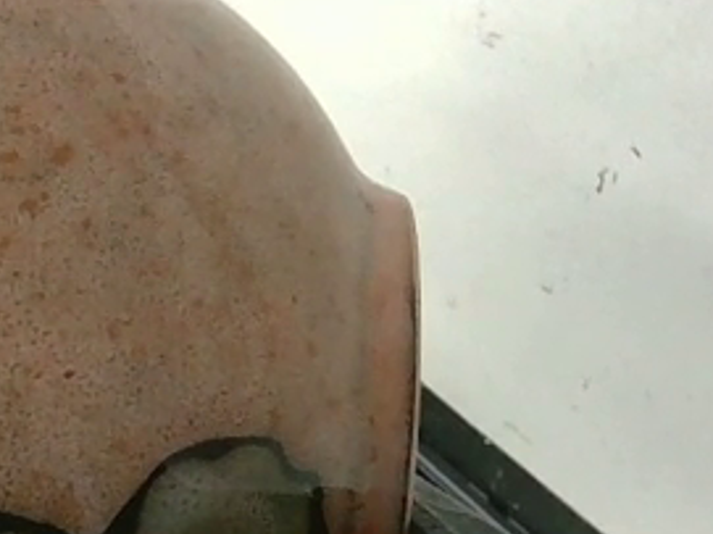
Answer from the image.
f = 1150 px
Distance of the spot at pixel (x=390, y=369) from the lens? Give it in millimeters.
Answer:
116
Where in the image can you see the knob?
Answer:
knob not found
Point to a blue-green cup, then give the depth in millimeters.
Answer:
not in the image
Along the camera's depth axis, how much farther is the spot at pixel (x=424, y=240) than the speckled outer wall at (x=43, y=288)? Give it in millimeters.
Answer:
413
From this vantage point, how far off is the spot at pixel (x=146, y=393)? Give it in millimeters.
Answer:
96
